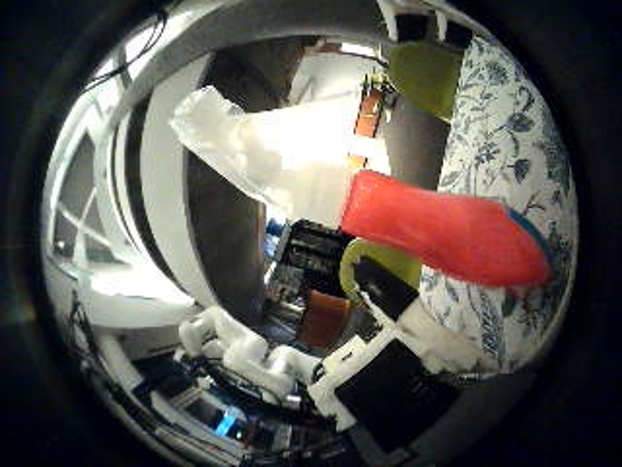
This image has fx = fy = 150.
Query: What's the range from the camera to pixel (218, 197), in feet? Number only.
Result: 5.8
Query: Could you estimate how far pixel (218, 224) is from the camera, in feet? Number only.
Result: 6.3
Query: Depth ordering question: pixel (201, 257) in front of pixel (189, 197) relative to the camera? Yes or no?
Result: No
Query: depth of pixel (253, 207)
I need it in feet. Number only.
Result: 8.8
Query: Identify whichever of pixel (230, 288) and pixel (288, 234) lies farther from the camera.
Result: pixel (288, 234)
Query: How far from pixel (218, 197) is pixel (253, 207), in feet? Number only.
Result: 3.0
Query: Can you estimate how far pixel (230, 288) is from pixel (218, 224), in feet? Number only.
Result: 4.5
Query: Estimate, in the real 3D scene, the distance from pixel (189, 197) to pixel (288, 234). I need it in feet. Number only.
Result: 8.1
